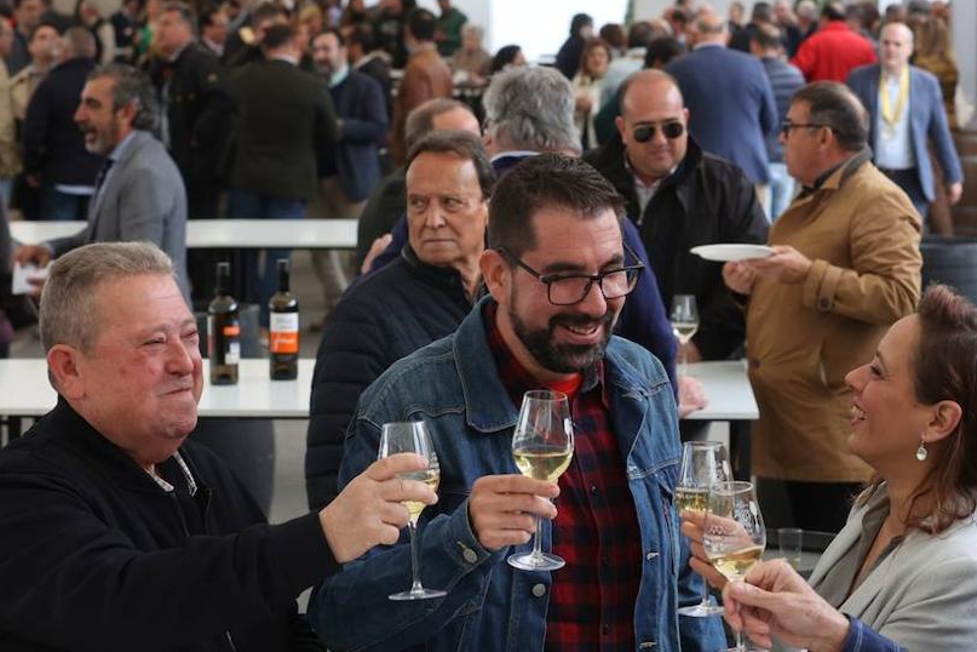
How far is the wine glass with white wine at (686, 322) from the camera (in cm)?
555.1
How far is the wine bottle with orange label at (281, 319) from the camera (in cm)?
595.3
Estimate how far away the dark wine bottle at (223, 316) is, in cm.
597.7
